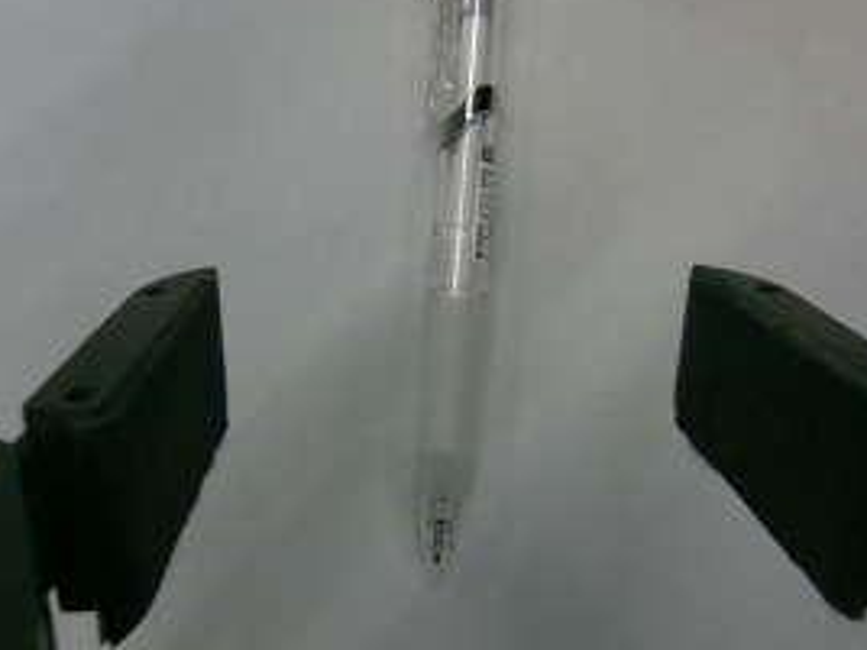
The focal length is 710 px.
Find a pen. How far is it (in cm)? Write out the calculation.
Location: (464, 221)
Endpoints: (436, 219), (491, 220)
Span in the image = √((491 - 436)² + (220 - 219)²) = 55 px
Real span ≈ 1.1 cm
Distance = focal length × real span / span in the image = 710 × 1.1 / 55 = 14.2 cm
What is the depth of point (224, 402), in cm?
9.9
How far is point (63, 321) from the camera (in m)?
0.147
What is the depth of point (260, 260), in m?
0.148
